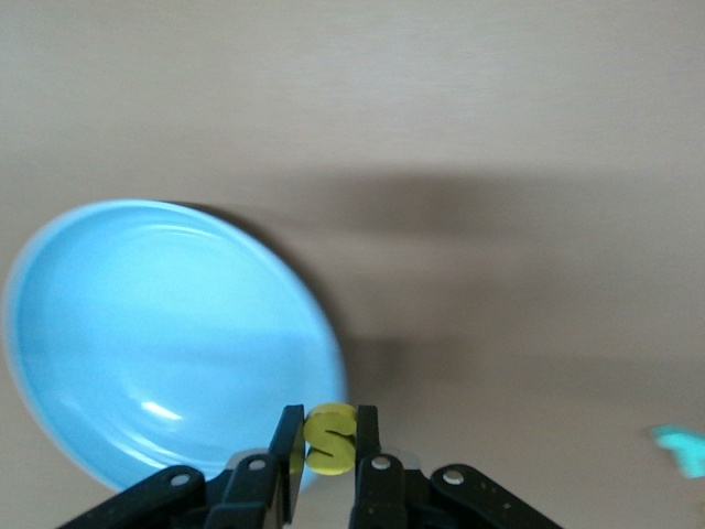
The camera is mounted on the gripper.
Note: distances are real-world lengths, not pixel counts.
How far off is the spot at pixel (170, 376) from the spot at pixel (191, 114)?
15.4 centimetres

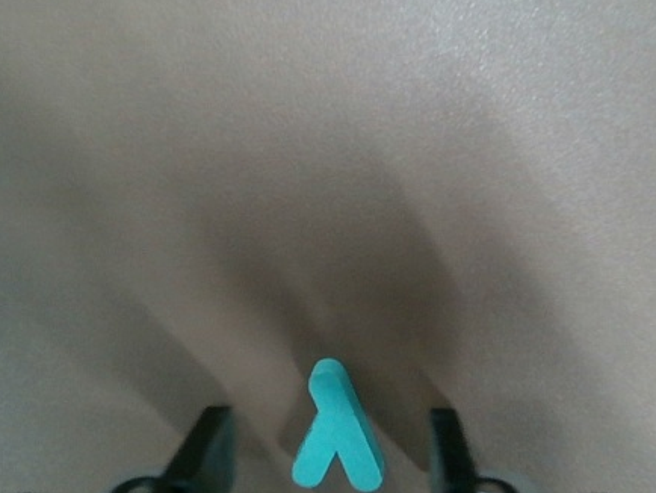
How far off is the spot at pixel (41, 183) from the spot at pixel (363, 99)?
8.5 centimetres

